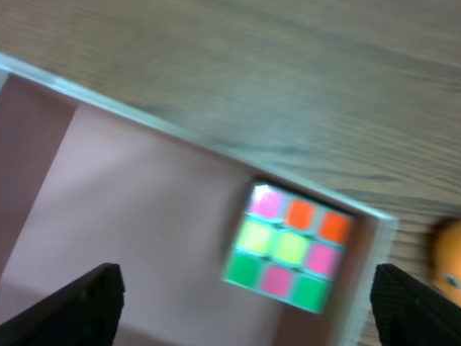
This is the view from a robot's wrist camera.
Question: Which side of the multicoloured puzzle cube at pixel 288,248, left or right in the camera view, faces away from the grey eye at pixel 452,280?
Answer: Left.

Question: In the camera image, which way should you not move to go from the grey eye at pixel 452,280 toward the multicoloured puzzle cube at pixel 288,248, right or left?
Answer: Right.

